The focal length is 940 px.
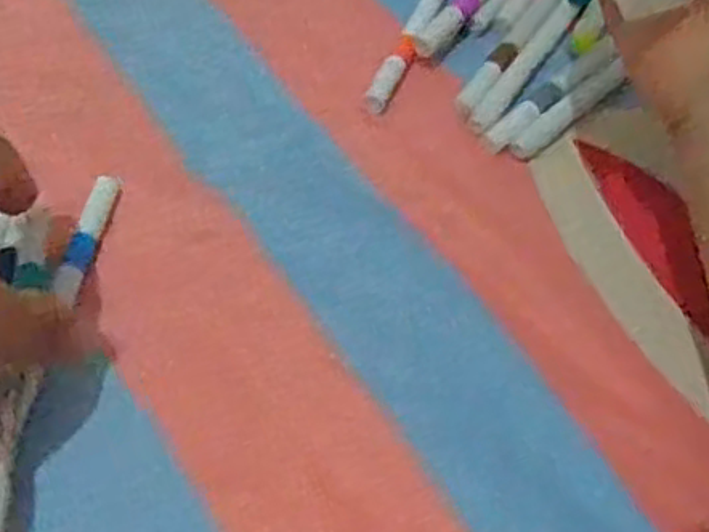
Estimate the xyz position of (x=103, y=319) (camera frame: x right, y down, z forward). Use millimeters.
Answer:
(-84, 18, 311)

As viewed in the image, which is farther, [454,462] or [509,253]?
[509,253]

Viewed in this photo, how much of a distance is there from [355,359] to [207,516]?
0.224 ft

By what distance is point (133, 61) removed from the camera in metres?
0.396

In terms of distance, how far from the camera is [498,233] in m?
0.339

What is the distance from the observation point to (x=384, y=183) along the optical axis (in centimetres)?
35.3

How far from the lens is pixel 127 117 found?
1.231ft

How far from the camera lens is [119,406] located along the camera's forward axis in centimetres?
29.4

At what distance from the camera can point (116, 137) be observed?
0.366m

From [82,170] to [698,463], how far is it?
23.9 centimetres

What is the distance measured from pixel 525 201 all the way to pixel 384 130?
62mm

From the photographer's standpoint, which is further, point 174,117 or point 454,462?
point 174,117

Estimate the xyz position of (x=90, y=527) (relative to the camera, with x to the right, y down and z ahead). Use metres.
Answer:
(-0.078, 0.077, 0.272)

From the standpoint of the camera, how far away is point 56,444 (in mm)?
286

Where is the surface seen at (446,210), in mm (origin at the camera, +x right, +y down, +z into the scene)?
(34, -20, 346)

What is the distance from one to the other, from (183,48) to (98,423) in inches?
7.06

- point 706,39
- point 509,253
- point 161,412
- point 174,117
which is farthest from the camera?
point 174,117

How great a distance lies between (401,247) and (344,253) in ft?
0.069

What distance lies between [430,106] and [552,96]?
46 mm

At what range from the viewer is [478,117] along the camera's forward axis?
14.23 inches

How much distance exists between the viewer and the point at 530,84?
14.38 inches

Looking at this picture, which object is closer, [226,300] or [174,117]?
[226,300]

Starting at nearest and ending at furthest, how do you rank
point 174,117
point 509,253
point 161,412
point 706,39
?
point 706,39, point 161,412, point 509,253, point 174,117
